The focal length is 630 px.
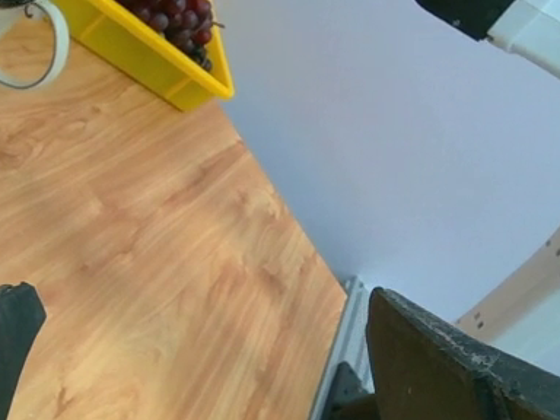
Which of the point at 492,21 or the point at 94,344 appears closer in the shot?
the point at 492,21

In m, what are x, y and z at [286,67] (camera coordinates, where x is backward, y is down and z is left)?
(-0.869, -0.193, -0.006)

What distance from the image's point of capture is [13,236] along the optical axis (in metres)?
0.419

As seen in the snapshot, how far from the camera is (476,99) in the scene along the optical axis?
32.81 inches

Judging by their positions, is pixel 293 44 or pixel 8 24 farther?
pixel 293 44

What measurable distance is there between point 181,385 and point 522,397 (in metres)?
0.439

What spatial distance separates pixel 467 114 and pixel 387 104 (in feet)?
0.329

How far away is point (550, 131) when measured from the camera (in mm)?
828

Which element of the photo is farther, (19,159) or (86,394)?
(19,159)

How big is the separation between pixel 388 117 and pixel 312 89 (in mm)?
107

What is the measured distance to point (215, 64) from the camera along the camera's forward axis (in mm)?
740

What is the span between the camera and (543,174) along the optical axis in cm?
84.7

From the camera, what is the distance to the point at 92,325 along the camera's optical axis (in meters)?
0.444

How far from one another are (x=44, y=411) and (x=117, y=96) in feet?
1.143

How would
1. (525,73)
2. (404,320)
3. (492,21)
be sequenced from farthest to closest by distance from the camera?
(525,73) > (492,21) > (404,320)

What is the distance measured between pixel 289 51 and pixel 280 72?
1.17 inches

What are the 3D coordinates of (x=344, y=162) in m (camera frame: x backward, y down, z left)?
(-0.898, -0.065, -0.087)

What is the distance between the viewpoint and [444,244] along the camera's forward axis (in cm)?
90.9

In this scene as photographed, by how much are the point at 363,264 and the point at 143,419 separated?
0.551 metres

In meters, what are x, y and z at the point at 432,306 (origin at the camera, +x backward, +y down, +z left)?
(-0.945, 0.141, -0.217)

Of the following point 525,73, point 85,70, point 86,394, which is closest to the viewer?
point 86,394

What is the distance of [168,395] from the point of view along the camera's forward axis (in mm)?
477

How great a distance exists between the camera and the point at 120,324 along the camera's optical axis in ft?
1.542
